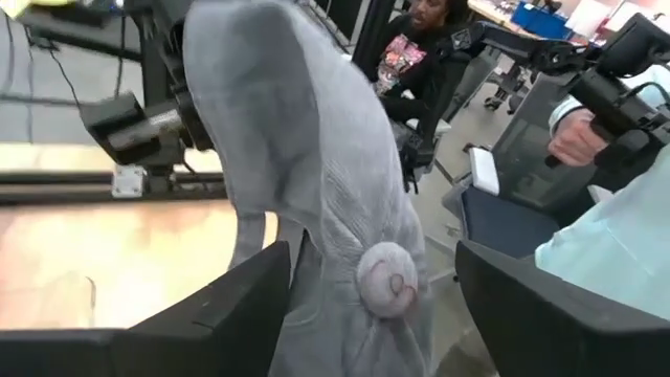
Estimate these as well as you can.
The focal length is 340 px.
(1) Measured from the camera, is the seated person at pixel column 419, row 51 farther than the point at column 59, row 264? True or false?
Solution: true
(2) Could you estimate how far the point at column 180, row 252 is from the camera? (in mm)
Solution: 624 mm
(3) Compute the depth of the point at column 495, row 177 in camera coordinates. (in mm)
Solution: 1306 mm
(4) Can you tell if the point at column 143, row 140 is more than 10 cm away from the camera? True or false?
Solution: true
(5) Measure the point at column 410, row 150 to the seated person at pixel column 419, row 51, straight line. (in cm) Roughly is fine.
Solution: 78 cm
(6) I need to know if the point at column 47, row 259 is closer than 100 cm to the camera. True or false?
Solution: true
